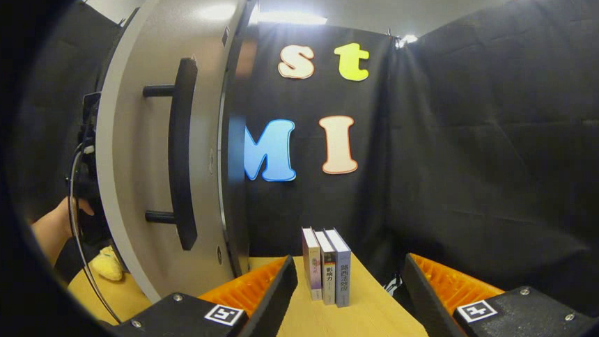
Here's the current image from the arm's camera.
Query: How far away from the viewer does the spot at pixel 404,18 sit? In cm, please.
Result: 139.5 cm.
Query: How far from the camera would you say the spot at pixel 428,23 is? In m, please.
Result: 1.371 m.
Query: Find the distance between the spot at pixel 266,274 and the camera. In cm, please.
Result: 13.2 cm.
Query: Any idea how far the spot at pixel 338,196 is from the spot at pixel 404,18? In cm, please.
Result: 185.3 cm.
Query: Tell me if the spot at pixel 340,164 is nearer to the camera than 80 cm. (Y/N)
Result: N.
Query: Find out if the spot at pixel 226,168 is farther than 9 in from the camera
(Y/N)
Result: Y.
